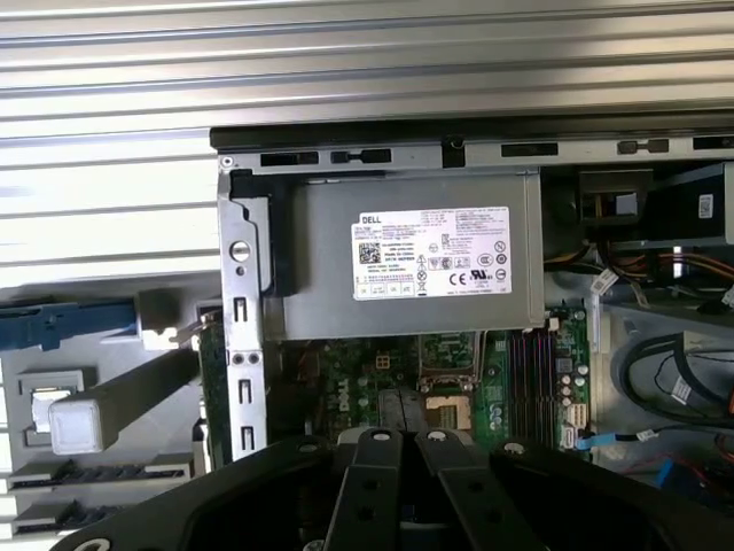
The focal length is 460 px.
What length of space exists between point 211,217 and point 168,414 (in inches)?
6.61

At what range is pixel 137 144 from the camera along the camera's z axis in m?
0.372

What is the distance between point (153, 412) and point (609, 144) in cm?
37.7

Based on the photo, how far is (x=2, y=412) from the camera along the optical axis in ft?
1.256

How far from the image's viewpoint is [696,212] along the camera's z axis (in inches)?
9.53

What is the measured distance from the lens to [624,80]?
370 millimetres

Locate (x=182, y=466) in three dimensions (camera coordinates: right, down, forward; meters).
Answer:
(-0.148, 0.148, 0.359)

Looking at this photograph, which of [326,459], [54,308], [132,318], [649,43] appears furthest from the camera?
[649,43]

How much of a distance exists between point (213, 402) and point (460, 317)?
184 mm

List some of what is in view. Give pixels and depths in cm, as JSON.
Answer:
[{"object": "ram", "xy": [545, 381], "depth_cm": 36.5}]

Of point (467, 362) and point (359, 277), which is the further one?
point (467, 362)

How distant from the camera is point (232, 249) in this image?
0.682 ft

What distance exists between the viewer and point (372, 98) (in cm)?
37.1

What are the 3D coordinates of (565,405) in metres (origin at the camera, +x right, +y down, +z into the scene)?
(0.159, 0.100, 0.361)

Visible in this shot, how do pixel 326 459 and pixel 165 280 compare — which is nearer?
pixel 326 459

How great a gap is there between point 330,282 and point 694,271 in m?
0.317

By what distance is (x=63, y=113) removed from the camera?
371mm

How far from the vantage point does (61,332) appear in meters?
0.260
